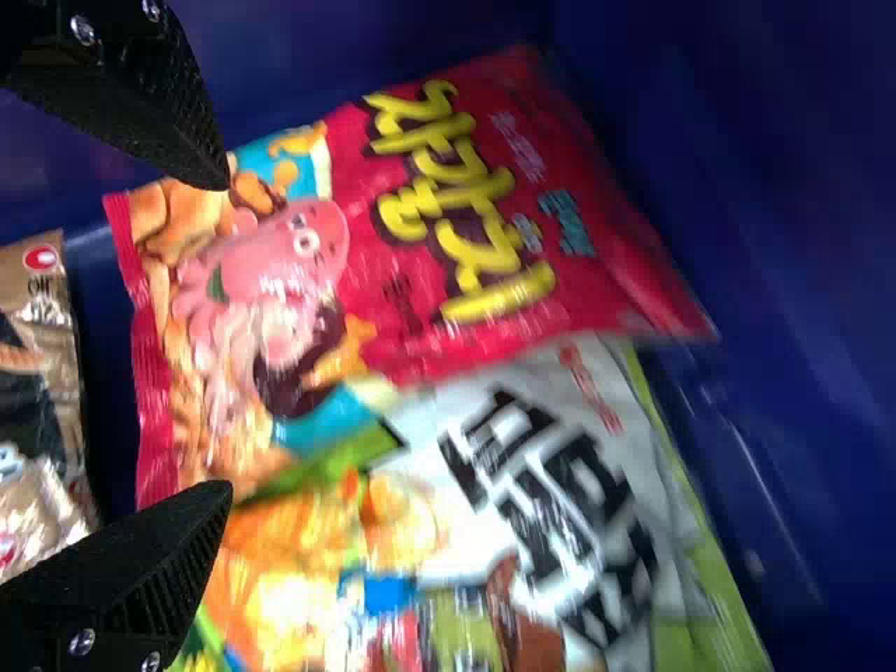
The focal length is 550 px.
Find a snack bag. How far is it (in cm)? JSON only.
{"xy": [406, 238], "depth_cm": 21.1}
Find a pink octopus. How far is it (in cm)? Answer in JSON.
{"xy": [254, 290], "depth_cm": 21.7}
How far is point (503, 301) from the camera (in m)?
0.20
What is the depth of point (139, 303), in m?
0.25
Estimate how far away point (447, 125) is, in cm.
23.1
